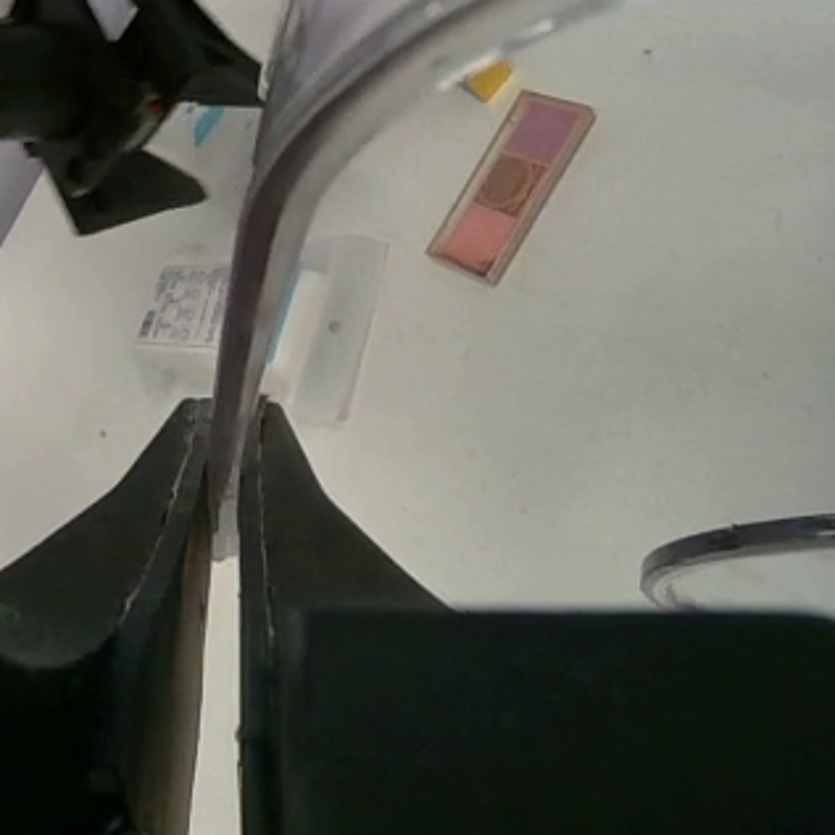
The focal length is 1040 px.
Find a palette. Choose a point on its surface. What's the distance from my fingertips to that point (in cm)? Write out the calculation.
Where the fingertips would meet: at (233, 423), depth ≈ 14.9 cm
Palette: at (543, 133), depth ≈ 54.1 cm
Forward = object depth − fingertip depth = 54.1 − 14.9 = 39.2 cm
Right of the fingertips ≈ 14.6 cm
Down from the fingertips ≈ -10.8 cm
Distance = √(forward² + right² + down²) = √(39.2² + 14.6² + (-10.8)²) = 43.2 cm
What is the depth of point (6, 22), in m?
0.480
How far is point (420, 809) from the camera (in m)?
0.030
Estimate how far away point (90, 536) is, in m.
0.093
